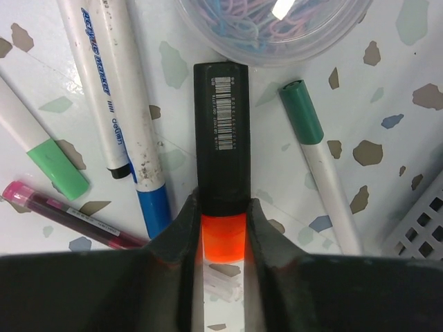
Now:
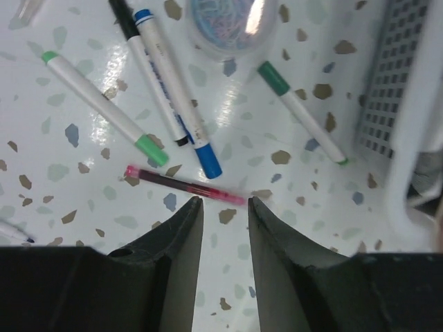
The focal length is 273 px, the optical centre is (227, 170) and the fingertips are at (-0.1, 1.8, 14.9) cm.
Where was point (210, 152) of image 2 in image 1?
[160, 201]
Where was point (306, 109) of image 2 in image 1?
[333, 172]
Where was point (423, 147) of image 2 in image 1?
out of view
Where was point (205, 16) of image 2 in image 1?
out of view
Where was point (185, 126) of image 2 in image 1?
[127, 151]
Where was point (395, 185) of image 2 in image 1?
out of view
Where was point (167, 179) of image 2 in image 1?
[79, 221]
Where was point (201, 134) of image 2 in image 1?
[151, 171]
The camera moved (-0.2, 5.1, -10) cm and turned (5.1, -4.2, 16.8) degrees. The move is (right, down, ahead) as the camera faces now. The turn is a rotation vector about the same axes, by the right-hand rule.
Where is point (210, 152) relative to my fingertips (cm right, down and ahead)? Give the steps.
Match in image 1: (160, 201)
Lens distortion: small
Without the rotation = (160, 201) rotated by (-5.1, 4.2, -16.8) degrees = (195, 240)
Disparity in y = 240 - 152 = 88 px
Pixels from centre = 240 - 170 = 70 px
Depth = (focal length * move down - pixels from centre * move ahead) / disparity = (273 * 5.1 - 70 * (-10)) / 88 = (1392.3 - (-700)) / 88 = 2092.3 / 88 = 23.8 cm
Right of the camera = (x - centre x) * depth / focal length = (210 - 227) * 23.8 / 273 = -1.5 cm
Down from the camera = (y - centre y) * depth / focal length = (152 - 170) * 23.8 / 273 = -1.6 cm
Offset = (right, down, depth) - fingertips = (-1.5, -1.6, 23.8) - (-0.1, 1.8, 14.9) = (-1.4, -3.4, 8.9) cm
Would the fingertips close on that exact spot? no
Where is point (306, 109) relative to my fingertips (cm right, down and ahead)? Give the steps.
Match in image 1: (333, 172)
Lens distortion: small
Without the rotation = (333, 172) rotated by (-5.1, 4.2, -16.8) degrees = (356, 162)
Disparity in y = 162 - 109 = 53 px
Pixels from centre = 162 - 170 = -8 px
Depth = (focal length * move down - pixels from centre * move ahead) / disparity = (273 * 5.1 - (-8) * (-10)) / 53 = (1392.3 - 80) / 53 = 1312.3 / 53 = 24.8 cm
Right of the camera = (x - centre x) * depth / focal length = (306 - 227) * 24.8 / 273 = 7.2 cm
Down from the camera = (y - centre y) * depth / focal length = (109 - 170) * 24.8 / 273 = -5.5 cm
Offset = (right, down, depth) - fingertips = (7.2, -5.5, 24.8) - (-0.1, 1.8, 14.9) = (7.3, -7.3, 9.9) cm
Would the fingertips close on that exact spot? no
